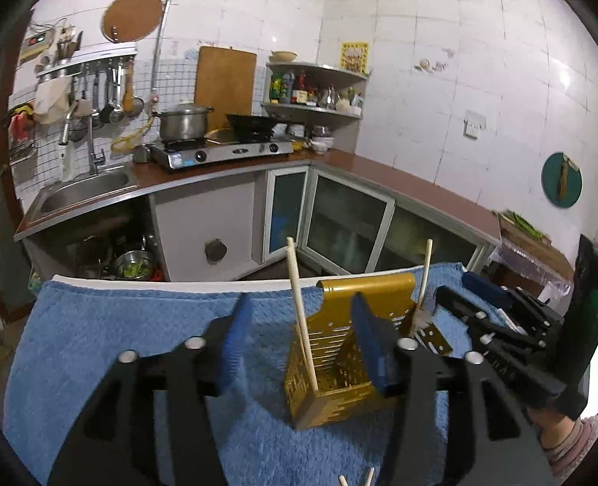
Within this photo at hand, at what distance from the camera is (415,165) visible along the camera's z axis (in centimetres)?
143.5

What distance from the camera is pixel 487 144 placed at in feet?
3.354

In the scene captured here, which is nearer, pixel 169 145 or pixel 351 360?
pixel 351 360

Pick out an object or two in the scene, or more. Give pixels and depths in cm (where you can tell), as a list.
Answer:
- stove [220, 149]: 96.8 cm
- blue towel [109, 341]: 24.6 cm
- yellow perforated utensil holder [339, 364]: 27.8 cm
- sink [82, 191]

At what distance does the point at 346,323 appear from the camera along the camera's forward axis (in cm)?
22.6

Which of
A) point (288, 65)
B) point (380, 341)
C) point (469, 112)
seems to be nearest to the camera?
point (380, 341)

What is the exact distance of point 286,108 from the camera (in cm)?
161.9

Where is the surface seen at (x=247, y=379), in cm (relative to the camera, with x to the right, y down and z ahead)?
(-6.5, 17.4, 26.1)

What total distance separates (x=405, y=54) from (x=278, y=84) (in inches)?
37.44

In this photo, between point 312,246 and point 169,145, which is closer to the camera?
point 169,145

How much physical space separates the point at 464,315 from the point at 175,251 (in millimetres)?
1112

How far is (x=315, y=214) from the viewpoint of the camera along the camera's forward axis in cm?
148.1

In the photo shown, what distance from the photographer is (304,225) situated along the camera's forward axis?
5.058 ft

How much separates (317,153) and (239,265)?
0.895 metres

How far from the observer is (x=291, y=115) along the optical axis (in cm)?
167.3

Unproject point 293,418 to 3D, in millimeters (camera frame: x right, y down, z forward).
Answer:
(-7, 196, 212)

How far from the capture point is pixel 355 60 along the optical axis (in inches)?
55.25

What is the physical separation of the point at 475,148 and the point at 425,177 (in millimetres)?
424
